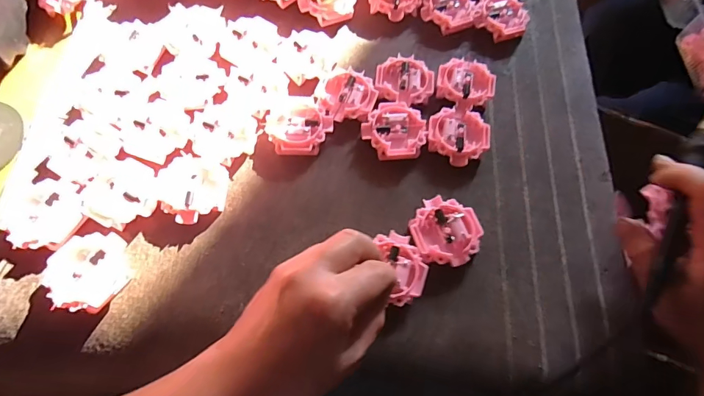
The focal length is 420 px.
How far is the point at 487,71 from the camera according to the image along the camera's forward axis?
38.6 centimetres

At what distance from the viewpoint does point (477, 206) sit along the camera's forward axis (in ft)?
1.130

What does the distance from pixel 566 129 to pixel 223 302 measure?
330mm

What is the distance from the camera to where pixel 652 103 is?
0.694 meters

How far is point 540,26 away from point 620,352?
1.044 feet

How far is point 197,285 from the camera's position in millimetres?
306

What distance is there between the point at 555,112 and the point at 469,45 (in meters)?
0.107

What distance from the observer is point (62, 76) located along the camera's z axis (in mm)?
372

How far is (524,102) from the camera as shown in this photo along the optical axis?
1.284 ft

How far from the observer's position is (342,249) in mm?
261

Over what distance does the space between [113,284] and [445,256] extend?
242 millimetres

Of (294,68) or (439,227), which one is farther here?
(294,68)

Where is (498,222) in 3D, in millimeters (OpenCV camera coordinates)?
(120, 20, 340)

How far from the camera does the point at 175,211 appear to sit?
0.317 meters

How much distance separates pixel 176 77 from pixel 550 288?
1.175 feet

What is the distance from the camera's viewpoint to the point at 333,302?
0.229 metres

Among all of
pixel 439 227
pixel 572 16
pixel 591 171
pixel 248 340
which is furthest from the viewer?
pixel 572 16

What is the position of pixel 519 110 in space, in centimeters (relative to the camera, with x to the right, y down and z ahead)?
(15.6, -8.1, 38.7)

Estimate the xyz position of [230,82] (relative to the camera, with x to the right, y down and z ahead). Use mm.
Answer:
(-108, -102, 370)

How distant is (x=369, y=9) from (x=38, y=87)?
0.318m

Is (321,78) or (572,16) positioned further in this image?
(572,16)

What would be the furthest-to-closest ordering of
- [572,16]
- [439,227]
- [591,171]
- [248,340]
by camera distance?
[572,16] → [591,171] → [439,227] → [248,340]

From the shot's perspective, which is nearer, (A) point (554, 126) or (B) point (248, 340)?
(B) point (248, 340)
